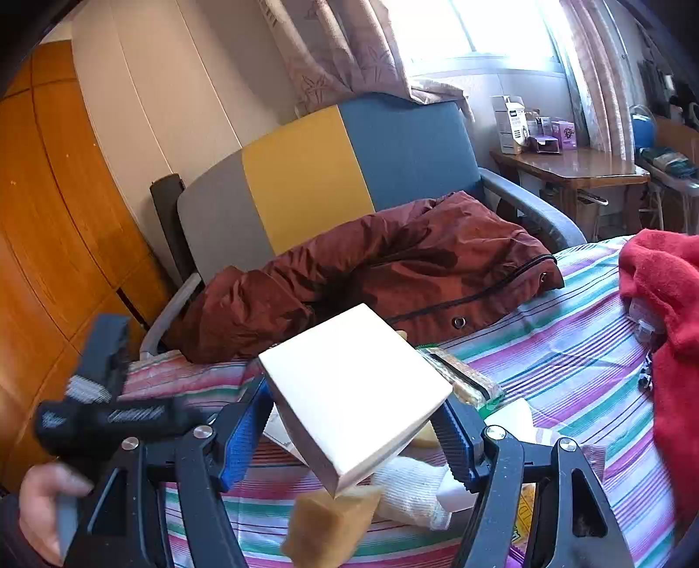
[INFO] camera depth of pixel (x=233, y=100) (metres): 0.815
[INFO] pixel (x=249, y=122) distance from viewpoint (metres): 0.883
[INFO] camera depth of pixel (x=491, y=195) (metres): 0.809
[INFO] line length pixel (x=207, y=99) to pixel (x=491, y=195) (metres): 1.244
